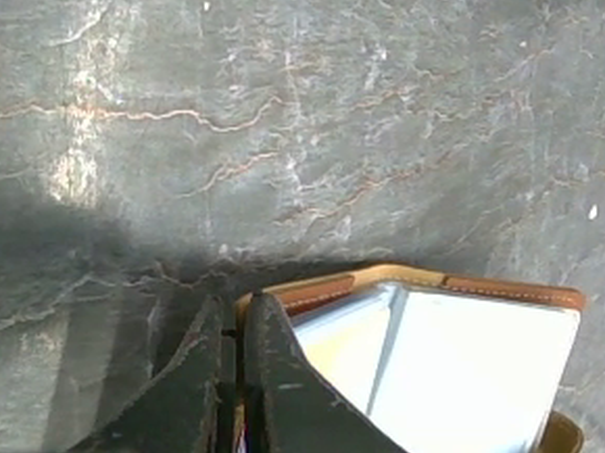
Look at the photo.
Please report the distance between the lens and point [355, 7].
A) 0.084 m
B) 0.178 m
B
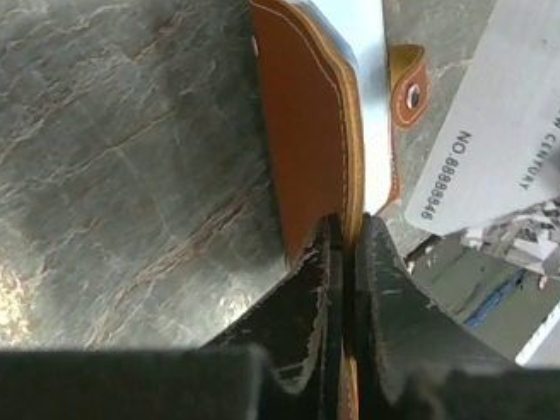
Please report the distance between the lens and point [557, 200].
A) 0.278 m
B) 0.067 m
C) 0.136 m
C
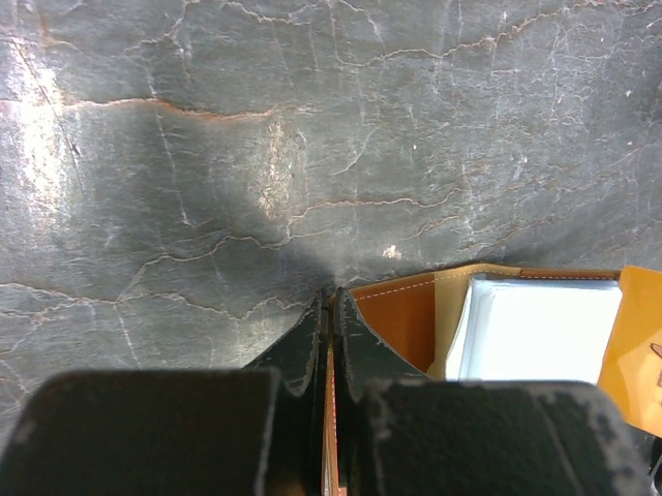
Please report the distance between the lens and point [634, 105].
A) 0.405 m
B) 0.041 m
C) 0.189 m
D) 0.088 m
C
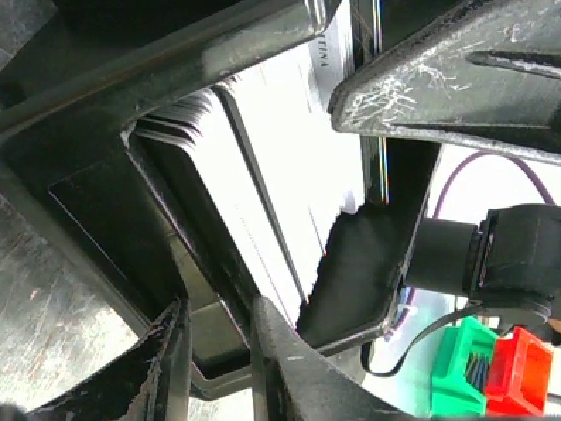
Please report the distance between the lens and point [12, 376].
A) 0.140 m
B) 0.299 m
A
